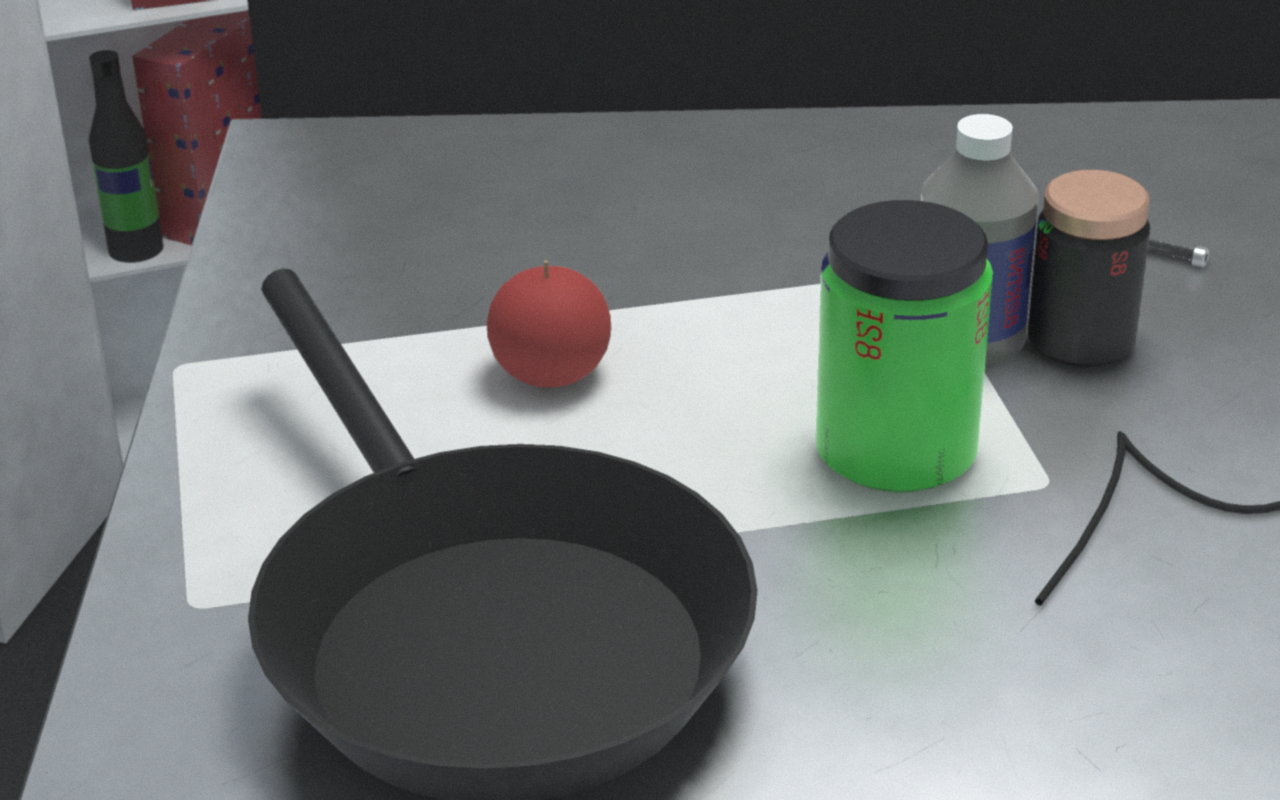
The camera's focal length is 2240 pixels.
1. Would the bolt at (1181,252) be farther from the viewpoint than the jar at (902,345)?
Yes
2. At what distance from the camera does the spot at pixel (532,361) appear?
1.24 meters.
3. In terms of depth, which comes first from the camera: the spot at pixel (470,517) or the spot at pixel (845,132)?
It's the spot at pixel (470,517).
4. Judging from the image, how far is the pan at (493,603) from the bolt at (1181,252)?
0.52 meters
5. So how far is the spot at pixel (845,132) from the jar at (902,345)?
Roughly 0.43 meters.
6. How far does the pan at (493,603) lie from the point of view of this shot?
The depth is 1.11 meters.
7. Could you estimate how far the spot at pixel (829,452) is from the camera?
I'd say 1.20 meters.
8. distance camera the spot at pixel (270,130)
I'd say 1.55 meters.
